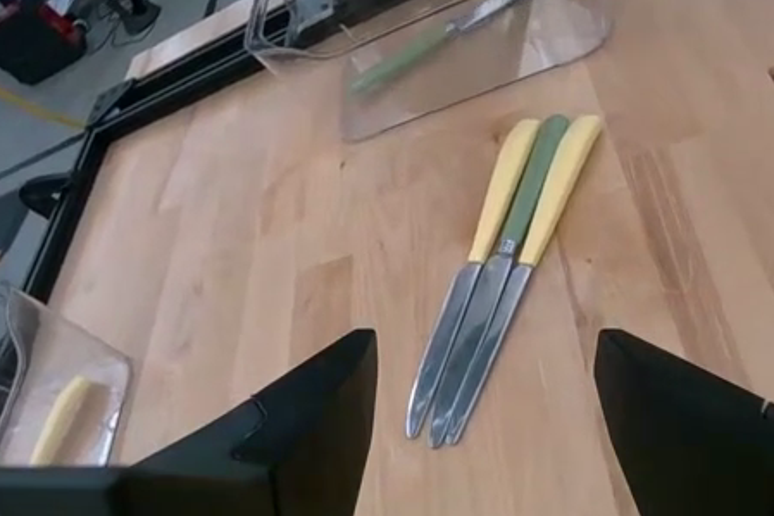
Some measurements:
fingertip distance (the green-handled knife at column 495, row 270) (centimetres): 22.6
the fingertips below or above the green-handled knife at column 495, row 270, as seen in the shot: below
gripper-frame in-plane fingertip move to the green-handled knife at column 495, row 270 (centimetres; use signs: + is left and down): -2.4, 6.1
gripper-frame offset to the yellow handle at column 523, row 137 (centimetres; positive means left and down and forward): -4.7, -0.8, 28.6
